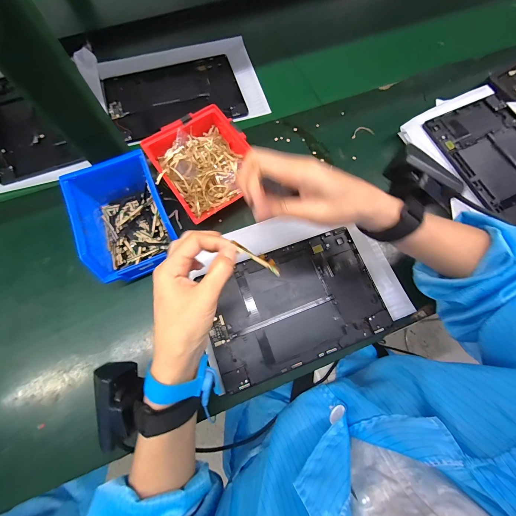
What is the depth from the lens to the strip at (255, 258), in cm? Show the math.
Edges: (230, 240), (280, 274)
Real size parallel to the image plane ≈ 5.8 cm
Apparent size = √((280 - 230)² + (274 - 240)²) = 60 px
Focal length ≈ 250 px
Distance from the camera = focal length × real size / apparent size = 250 × 5.8 / 60 = 24.2 cm
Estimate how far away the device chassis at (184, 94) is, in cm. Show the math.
Edges: (109, 115), (237, 84)
Real size parallel to the image plane ≈ 24.2 cm
Apparent size = √((237 - 109)² + (115 - 84)²) = 132 px
Distance from the camera = focal length × real size / apparent size = 250 × 24.2 / 132 = 45.8 cm
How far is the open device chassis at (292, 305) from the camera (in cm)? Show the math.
Edges: (209, 339), (373, 281)
Real size parallel to the image plane ≈ 23.8 cm
Apparent size = √((373 - 209)² + (339 - 281)²) = 174 px
Distance from the camera = focal length × real size / apparent size = 250 × 23.8 / 174 = 34.2 cm
